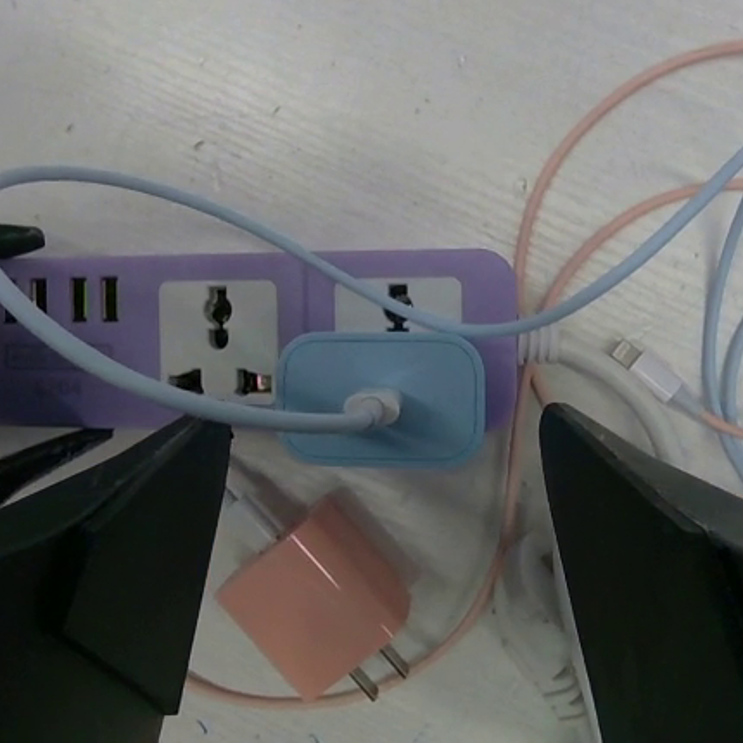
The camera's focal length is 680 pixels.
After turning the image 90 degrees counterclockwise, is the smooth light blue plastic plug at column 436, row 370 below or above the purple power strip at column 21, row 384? Above.
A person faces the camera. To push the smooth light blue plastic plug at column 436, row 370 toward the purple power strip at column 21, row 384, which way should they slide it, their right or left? Right.
